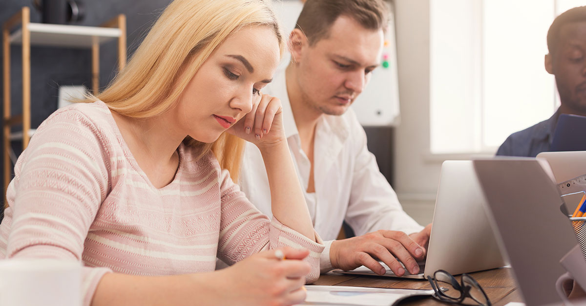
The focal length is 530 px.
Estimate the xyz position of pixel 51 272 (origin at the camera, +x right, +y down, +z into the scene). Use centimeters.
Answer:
(-18, 9, 40)

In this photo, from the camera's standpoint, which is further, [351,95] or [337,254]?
[351,95]

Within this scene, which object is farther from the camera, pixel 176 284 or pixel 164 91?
pixel 164 91

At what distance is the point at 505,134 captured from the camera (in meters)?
2.64

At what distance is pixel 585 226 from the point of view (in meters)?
0.77

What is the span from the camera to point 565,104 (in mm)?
1216

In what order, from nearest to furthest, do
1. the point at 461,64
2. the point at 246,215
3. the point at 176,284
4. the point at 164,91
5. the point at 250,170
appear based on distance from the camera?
the point at 176,284
the point at 164,91
the point at 246,215
the point at 250,170
the point at 461,64

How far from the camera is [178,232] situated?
0.92m

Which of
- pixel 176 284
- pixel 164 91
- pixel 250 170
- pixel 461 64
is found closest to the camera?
pixel 176 284

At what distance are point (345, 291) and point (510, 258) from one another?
12.4 inches

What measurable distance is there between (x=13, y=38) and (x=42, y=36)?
125 mm

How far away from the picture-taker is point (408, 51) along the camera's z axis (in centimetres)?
299

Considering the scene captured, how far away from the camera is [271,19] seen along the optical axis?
0.99 meters

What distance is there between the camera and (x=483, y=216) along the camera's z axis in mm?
951

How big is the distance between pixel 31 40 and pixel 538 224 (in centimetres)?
264

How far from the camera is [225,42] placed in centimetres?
91

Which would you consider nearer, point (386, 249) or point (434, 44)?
point (386, 249)

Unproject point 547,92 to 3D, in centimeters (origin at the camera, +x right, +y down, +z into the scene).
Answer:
(114, -27, 238)

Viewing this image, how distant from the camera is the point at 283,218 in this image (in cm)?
105

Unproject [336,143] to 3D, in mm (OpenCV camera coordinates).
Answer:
(147, -32, 1794)

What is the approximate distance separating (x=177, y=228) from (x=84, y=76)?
218cm

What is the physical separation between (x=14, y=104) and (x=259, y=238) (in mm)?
2154

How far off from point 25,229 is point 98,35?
7.21 ft
